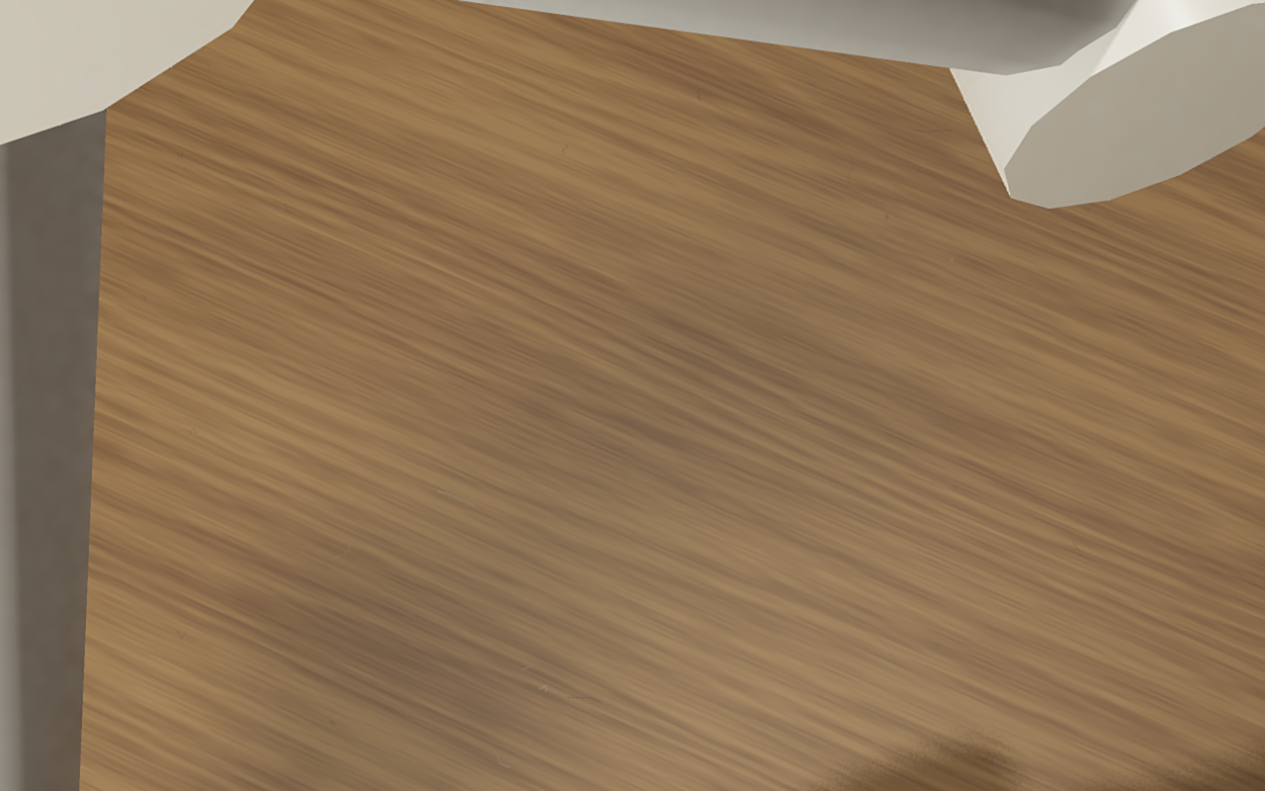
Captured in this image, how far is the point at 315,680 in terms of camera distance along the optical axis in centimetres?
70.9

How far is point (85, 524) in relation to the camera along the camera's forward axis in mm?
309

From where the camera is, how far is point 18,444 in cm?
25.5

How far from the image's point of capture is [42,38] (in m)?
0.172

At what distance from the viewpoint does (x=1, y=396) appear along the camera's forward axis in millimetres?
243

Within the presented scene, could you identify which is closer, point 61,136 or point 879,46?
point 61,136

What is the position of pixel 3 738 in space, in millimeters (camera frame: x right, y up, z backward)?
(-84, -46, -335)

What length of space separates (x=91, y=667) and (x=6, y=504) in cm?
45.7

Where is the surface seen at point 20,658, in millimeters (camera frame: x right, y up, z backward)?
(-76, -33, -311)

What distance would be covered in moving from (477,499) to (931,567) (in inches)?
5.20

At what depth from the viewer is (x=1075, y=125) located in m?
0.357

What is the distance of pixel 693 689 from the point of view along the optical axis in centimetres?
70.6

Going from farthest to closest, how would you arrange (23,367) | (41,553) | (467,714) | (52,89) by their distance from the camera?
(467,714) → (41,553) → (23,367) → (52,89)

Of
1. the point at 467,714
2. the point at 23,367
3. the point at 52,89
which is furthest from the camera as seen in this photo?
the point at 467,714

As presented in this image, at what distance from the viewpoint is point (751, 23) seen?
0.274 meters

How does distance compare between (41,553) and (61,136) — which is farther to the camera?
(41,553)

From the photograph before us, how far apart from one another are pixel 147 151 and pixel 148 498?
11.2 centimetres

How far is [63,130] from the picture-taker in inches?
8.30

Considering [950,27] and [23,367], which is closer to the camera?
[23,367]

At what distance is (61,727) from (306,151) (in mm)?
430

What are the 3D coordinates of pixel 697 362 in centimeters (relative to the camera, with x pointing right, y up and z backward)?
(1.9, 1.0, -74.2)

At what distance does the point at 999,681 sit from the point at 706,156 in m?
0.184

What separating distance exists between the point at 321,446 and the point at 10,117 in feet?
1.827
